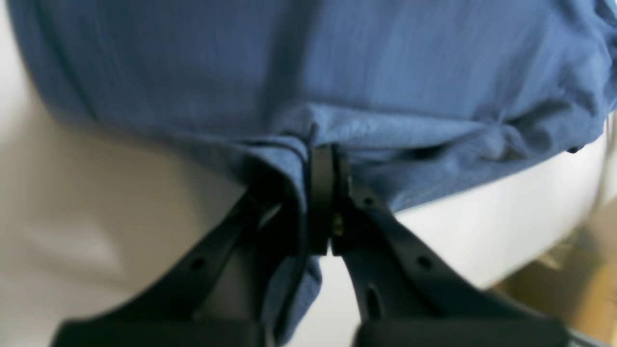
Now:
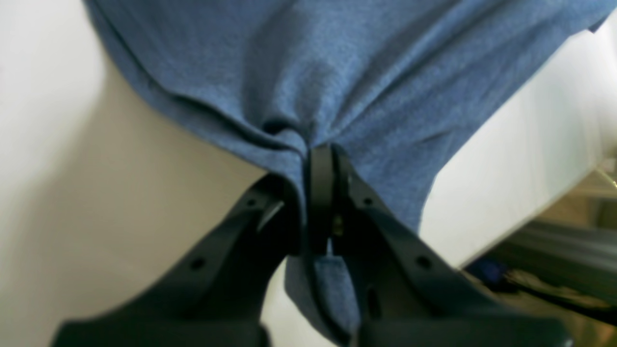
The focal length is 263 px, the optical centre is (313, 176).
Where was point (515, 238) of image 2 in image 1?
hidden
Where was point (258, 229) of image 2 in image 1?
on the gripper
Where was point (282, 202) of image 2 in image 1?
on the gripper
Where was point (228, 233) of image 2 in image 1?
on the gripper
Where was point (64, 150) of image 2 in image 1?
out of view
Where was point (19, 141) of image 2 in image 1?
out of view
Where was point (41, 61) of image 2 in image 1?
out of view
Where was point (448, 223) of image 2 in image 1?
hidden
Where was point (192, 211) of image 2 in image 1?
[42, 182]
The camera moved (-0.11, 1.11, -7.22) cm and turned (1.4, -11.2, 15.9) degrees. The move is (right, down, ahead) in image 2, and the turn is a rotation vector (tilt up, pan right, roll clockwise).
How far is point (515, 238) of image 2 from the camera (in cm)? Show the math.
Same point in image 1: hidden, so can't triangulate
Depth ≈ 36.2 cm
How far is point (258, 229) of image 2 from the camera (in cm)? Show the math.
Same point in image 1: it moves with the camera, so can't triangulate
Depth ≈ 8.1 cm
